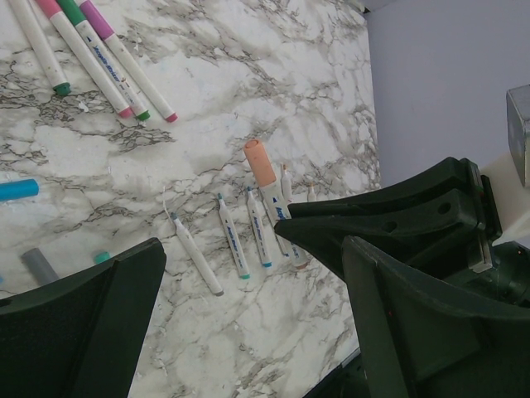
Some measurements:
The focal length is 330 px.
From the tips of the fingers, how far forward along the approach axis is the teal cap at (x=63, y=90), in mm?
Answer:
approximately 158 millimetres
Is the gripper to the left of the teal cap at (x=63, y=90) in the image?
Answer:
no
